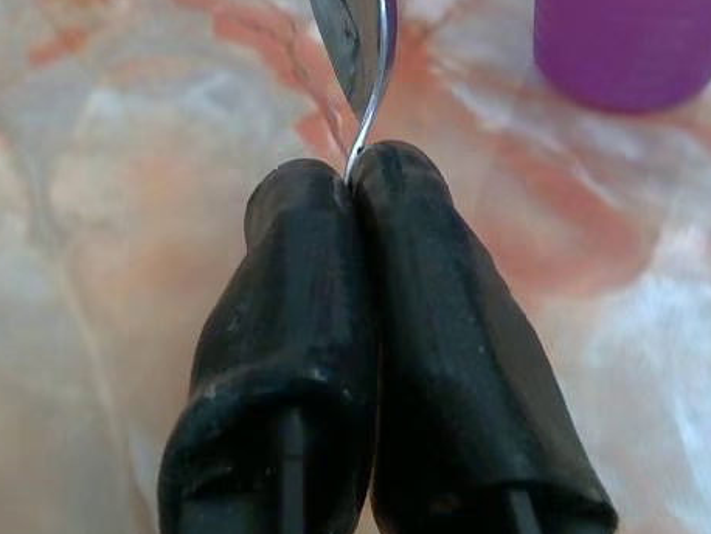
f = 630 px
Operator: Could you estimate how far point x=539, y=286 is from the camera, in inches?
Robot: 5.4in
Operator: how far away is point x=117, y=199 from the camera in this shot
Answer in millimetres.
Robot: 167mm
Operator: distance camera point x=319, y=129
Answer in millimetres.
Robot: 181mm
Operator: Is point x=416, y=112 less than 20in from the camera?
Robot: yes
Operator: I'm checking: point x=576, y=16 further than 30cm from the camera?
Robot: no
